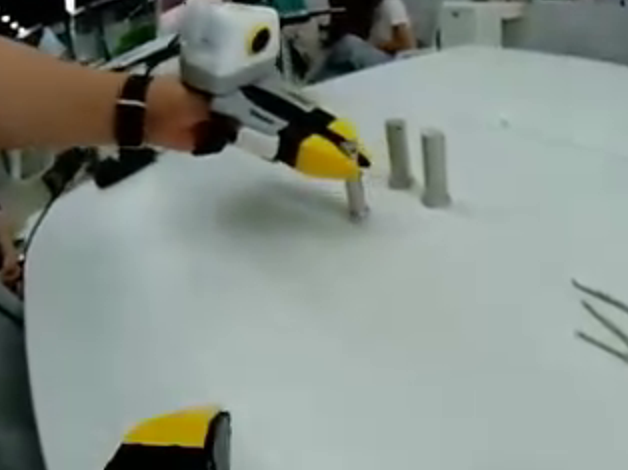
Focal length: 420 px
How far do you reckon point (x=381, y=115) is from point (x=197, y=179)? Use inches. Answer in JSON.
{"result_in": 11.1}
Point (x=221, y=249) or point (x=101, y=341): which one is farther away from the camera? Answer in JSON.
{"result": "point (x=221, y=249)"}
which of point (x=381, y=115) and point (x=381, y=175) does the camera see from farther away
Answer in JSON.
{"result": "point (x=381, y=115)"}
Between point (x=541, y=395) and point (x=395, y=111), what's closest to the camera? Answer in JSON.
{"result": "point (x=541, y=395)"}
